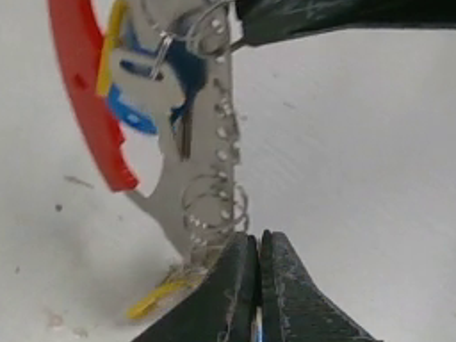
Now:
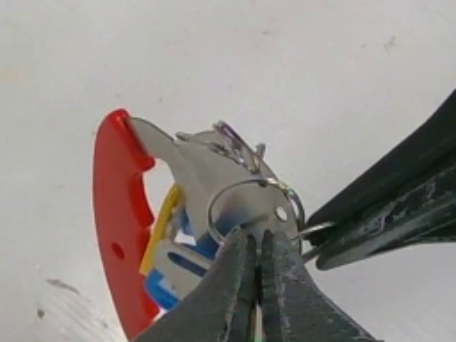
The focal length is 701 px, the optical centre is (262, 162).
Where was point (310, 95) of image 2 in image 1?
out of view
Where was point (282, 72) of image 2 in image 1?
out of view
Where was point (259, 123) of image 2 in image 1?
hidden
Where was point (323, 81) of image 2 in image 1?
out of view
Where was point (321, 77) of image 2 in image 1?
out of view
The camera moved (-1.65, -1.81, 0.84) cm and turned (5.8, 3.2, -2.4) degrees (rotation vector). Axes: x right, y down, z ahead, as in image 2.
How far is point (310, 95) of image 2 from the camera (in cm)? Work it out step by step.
In image 1: out of view, so can't triangulate
Depth ≈ 44.8 cm
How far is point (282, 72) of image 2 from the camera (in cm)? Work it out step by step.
In image 1: out of view, so can't triangulate
Depth ≈ 44.7 cm
